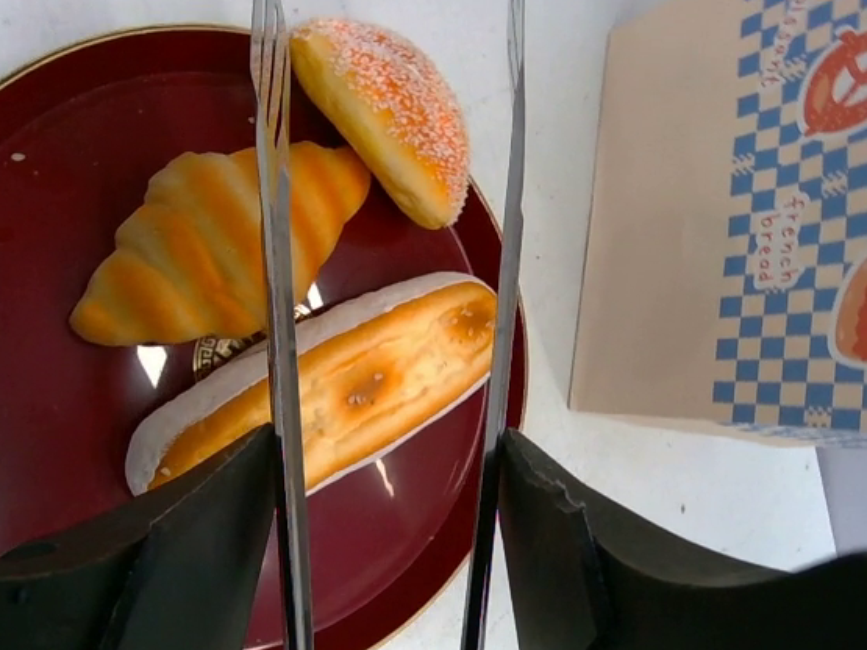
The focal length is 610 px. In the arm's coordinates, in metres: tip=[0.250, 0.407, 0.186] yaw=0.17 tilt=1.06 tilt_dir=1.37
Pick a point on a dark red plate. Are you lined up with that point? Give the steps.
Dark red plate: pixel (5, 335)
Where the gripper would land, going straight down: (210, 426)
Gap right in the picture ≈ -0.082 m
Gap up in the picture ≈ 0.036 m
Picture right, in the arm's axes = (cos(yaw), sin(yaw)) = (cos(0.17), sin(0.17)) = (0.986, 0.169)
Picture up, in the arm's axes = (-sin(yaw), cos(yaw)) = (-0.169, 0.986)
Move = gap right * picture right + gap up * picture up = -0.082 * (0.986, 0.169) + 0.036 * (-0.169, 0.986) = (-0.087, 0.022) m
Target = tip + move = (0.250, 0.407) + (-0.087, 0.022) = (0.163, 0.429) m
Distance to move = sqrt((-0.087)^2 + 0.022^2) = 0.090 m
Lined up (within 0.02 m)? 0.090 >= 0.02, so no
